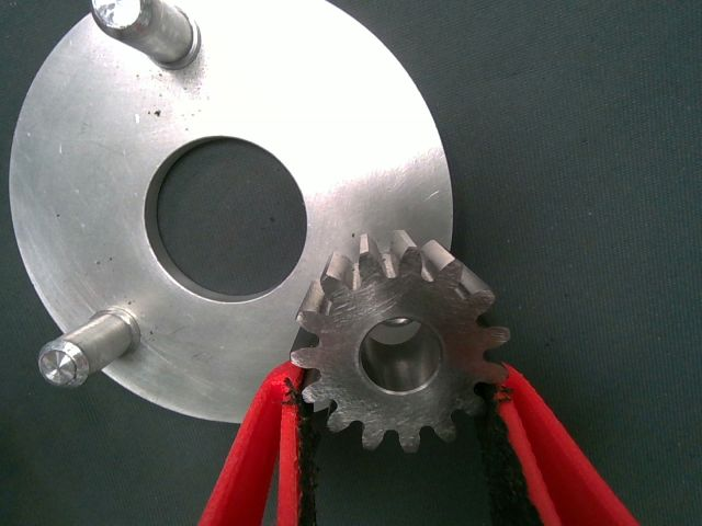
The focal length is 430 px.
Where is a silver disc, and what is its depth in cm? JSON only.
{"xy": [289, 77], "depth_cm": 11.7}
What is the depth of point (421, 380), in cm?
8.1
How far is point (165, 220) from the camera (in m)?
0.133
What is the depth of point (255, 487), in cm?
7.1
